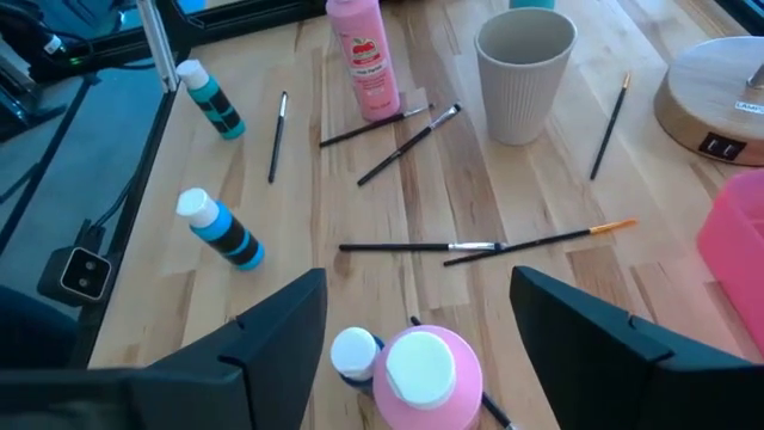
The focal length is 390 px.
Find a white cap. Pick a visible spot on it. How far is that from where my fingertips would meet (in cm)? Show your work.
Where the fingertips would meet: pixel (427, 281), depth ≈ 10.9 cm
White cap: pixel (420, 364), depth ≈ 15.2 cm
Ahead = object depth - fingertip depth = 15.2 - 10.9 = 4.3 cm
Right of the fingertips ≈ 0.2 cm
Down from the fingertips ≈ 4.0 cm
Total distance = √(ahead² + right² + down²) = √(4.3² + 0.2² + 4.0²) = 5.9 cm
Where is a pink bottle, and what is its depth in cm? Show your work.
Position in the image: (367, 63)
Edges: (347, 61), (389, 51)
Apparent span = √((389 - 347)² + (61 - 51)²) = 43 px
True span ≈ 4.4 cm
Distance = focal length × true span / apparent span = 390 × 4.4 / 43 = 39.9 cm
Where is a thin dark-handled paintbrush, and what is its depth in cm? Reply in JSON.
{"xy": [601, 228], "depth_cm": 33.8}
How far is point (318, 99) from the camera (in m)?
0.505
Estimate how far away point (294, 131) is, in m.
0.479
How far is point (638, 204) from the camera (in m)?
0.345
